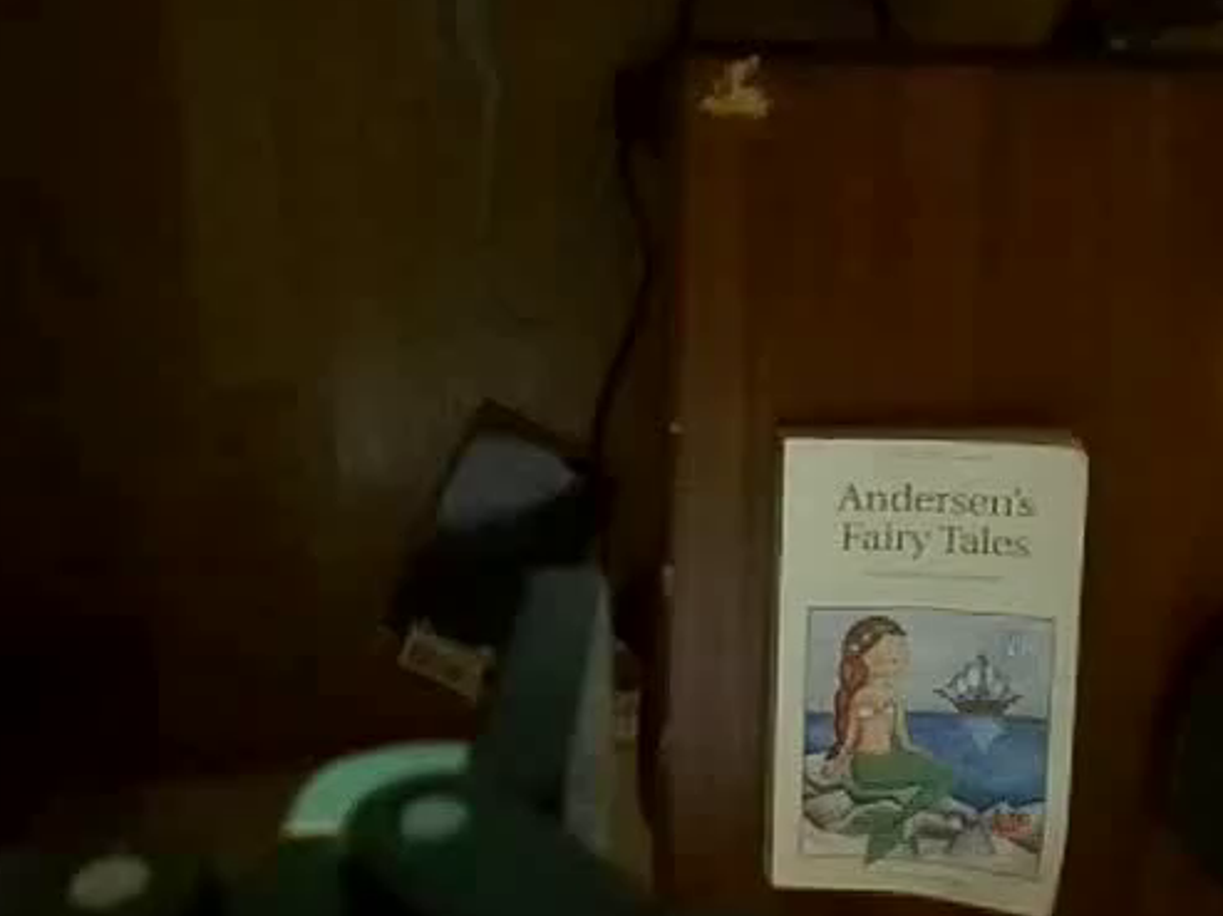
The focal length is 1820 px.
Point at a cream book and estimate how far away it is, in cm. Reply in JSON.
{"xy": [924, 517], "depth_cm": 75.6}
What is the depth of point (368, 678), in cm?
130.1
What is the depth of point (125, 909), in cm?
10.4
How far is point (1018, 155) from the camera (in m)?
0.76
